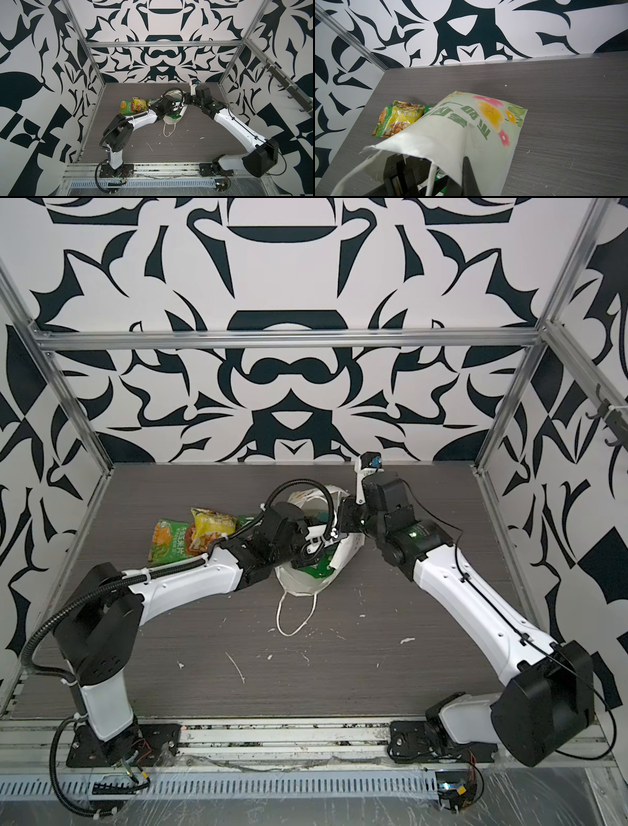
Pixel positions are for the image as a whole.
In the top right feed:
Q1. how far is it the table located at (x=552, y=101) to the surface at (x=476, y=86)
[a] 80 mm [b] 45 mm [c] 142 mm [d] 252 mm
A1. d

Q2. how far is it the yellow packet located at (x=406, y=116) to the surface at (x=517, y=73)
[a] 438 mm [b] 891 mm
A2. a

Q3. how far is it the surface at (x=555, y=132) to the surface at (x=350, y=149)
[a] 783 mm [b] 1261 mm
A3. a

Q4. how far is it the surface at (x=492, y=17) to the surface at (x=409, y=76)
[a] 236 mm [b] 117 mm [c] 473 mm [d] 950 mm
A4. c

Q5. Where along the depth axis is the yellow packet located at (x=406, y=116), counting from the camera?
[a] 395 mm [b] 687 mm
A5. a

Q6. Depth of the surface at (x=409, y=76) from the viewer?
[a] 594 mm [b] 176 mm [c] 265 mm [d] 397 mm
A6. a

Q7. Give me the depth of the table located at (x=552, y=101).
[a] 334 mm [b] 726 mm [c] 153 mm [d] 1581 mm
A7. a

Q8. Please tell me whether the surface at (x=350, y=149) or the surface at (x=453, y=185) is farther from the camera.
[a] the surface at (x=350, y=149) [b] the surface at (x=453, y=185)
A8. a

